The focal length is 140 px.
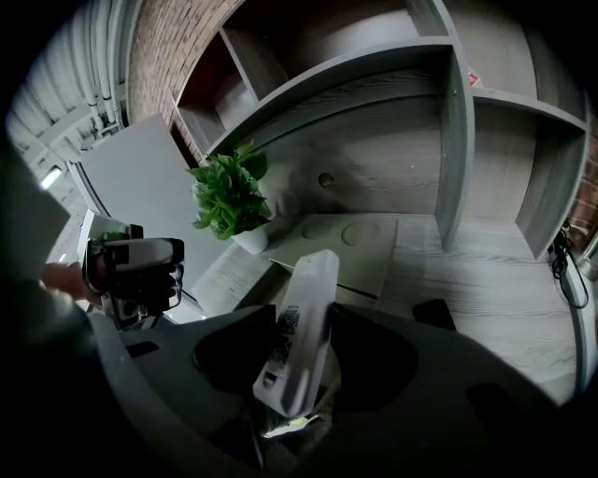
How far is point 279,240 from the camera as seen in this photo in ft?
1.50

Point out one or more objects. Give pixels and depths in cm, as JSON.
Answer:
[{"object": "pale flat box", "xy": [350, 246], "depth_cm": 26.4}, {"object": "plant", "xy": [229, 197], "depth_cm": 25.8}, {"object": "white remote control", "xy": [308, 290], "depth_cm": 10.2}]

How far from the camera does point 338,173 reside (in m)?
0.36

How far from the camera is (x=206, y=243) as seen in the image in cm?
77.3

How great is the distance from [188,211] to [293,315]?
88.6 centimetres

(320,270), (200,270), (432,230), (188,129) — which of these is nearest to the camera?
(320,270)

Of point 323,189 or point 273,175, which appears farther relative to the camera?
point 273,175

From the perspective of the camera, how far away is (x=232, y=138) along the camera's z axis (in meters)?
0.33

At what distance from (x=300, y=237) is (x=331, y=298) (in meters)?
0.25

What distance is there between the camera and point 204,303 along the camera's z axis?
0.35 m

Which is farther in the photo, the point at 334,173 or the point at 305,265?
the point at 334,173

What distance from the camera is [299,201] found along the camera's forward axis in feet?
1.68

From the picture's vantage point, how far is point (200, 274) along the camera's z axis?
747 millimetres

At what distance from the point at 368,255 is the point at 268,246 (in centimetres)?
32.0

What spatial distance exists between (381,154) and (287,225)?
367 millimetres

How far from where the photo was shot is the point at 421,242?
0.834 feet

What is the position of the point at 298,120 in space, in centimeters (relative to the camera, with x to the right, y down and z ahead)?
(-0.9, -28.8, 29.0)

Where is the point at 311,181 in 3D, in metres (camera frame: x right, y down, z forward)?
(0.030, -0.179, 0.429)
